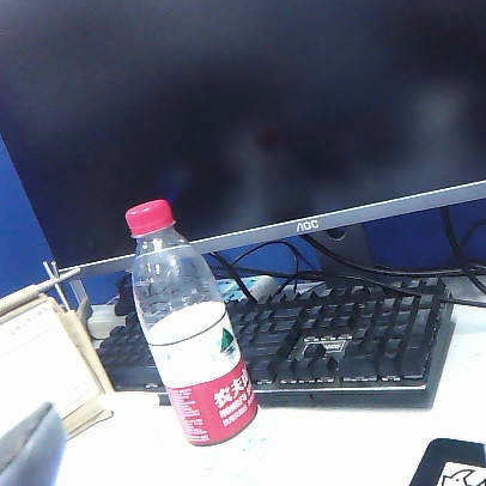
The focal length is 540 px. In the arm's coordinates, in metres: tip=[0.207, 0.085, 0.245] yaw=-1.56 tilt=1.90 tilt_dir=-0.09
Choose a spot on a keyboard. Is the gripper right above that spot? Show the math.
Keyboard: at (335, 341)
Where the gripper would land: below the picture
Error right in the picture ≈ -0.039 m
Error up in the picture ≈ 0.392 m
Picture right, in the arm's axes = (cos(yaw), sin(yaw)) = (cos(-1.56), sin(-1.56)) = (0.011, -1.000)
Picture up, in the arm's axes = (-sin(yaw), cos(yaw)) = (1.000, 0.011)
Move = error right × picture right + error up × picture up = -0.039 × (0.011, -1.000) + 0.392 × (1.000, 0.011) = (0.392, 0.043) m
New position = tip + move = (0.207, 0.085) + (0.392, 0.043) = (0.599, 0.128) m
Distance to move = √(0.392² + 0.043²) = 0.394 m
Lined up (within 0.02 m)? 0.394 ≥ 0.02, so no
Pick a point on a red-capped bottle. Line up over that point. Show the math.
Red-capped bottle: at (178, 301)
Where the gripper would land: below the picture
Error right in the picture ≈ -0.127 m
Error up in the picture ≈ 0.291 m
Picture right, in the arm's axes = (cos(yaw), sin(yaw)) = (cos(-1.56), sin(-1.56)) = (0.011, -1.000)
Picture up, in the arm's axes = (-sin(yaw), cos(yaw)) = (1.000, 0.011)
Move = error right × picture right + error up × picture up = -0.127 × (0.011, -1.000) + 0.291 × (1.000, 0.011) = (0.290, 0.130) m
New position = tip + move = (0.207, 0.085) + (0.290, 0.130) = (0.497, 0.215) m
Distance to move = √(0.290² + 0.130²) = 0.318 m
Lined up before moving (within 0.02 m)? 0.318 ≥ 0.02, so no
